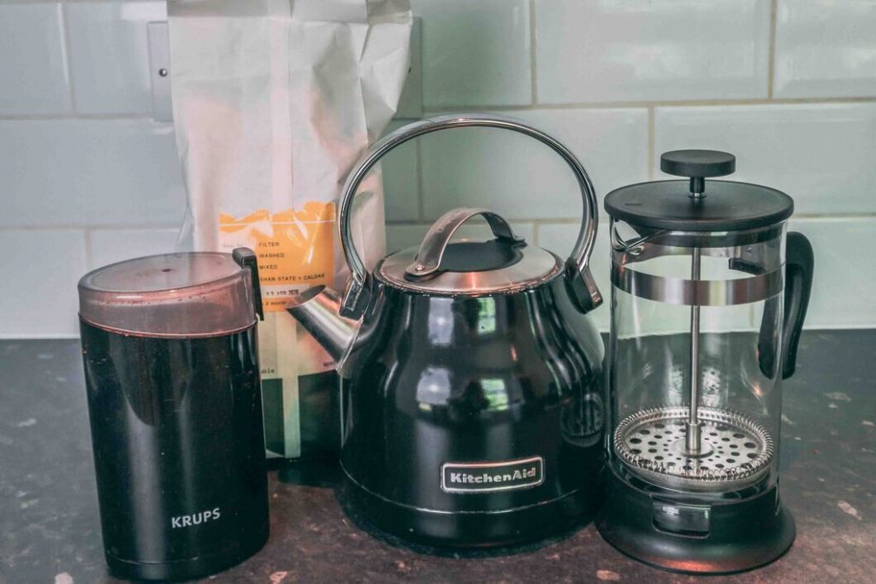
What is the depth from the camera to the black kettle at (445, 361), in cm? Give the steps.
Edge pixels: (445, 116), (445, 551)
True size across the view: about 29.6 cm
Apparent size = 551 - 116 = 435 px
Focal length: about 1050 px
Depth = focal length * true size / apparent size = 1050 * 29.6 / 435 = 71.4 cm
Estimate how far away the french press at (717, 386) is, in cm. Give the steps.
Edge pixels: (712, 149), (701, 573)
True size across the view: about 29.4 cm
Apparent size = sqrt((712 - 701)^2 + (573 - 149)^2) = 424 px
Depth = focal length * true size / apparent size = 1050 * 29.4 / 424 = 72.8 cm
